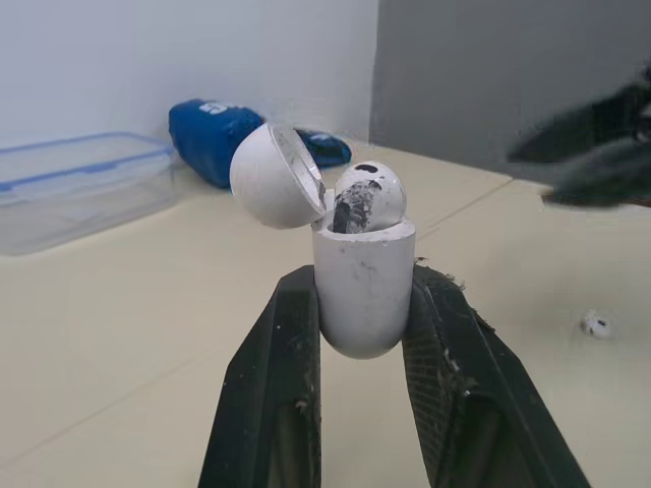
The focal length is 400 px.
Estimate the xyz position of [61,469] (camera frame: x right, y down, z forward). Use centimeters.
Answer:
(-13.7, 11.5, 20.1)

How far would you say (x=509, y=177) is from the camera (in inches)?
26.35

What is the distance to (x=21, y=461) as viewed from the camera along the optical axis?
8.06 inches

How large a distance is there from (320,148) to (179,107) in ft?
0.77

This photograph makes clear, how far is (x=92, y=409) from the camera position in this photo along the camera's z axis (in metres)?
0.23

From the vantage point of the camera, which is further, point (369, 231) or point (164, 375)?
point (164, 375)

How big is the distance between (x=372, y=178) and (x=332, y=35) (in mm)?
844

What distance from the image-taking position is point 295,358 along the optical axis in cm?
6.3

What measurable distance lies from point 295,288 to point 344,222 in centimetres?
1.7

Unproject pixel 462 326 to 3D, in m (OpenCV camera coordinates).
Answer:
(0.023, 0.014, 0.067)

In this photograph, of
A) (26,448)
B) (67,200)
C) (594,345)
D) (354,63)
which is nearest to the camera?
(26,448)

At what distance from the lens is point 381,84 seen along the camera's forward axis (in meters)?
0.91

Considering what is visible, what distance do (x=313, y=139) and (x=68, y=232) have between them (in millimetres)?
400

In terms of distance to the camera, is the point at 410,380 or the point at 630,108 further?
the point at 630,108

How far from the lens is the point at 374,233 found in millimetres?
73

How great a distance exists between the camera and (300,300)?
0.07m

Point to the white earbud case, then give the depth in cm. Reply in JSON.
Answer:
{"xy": [363, 276], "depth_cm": 7.3}

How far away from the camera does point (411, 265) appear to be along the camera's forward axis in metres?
0.08
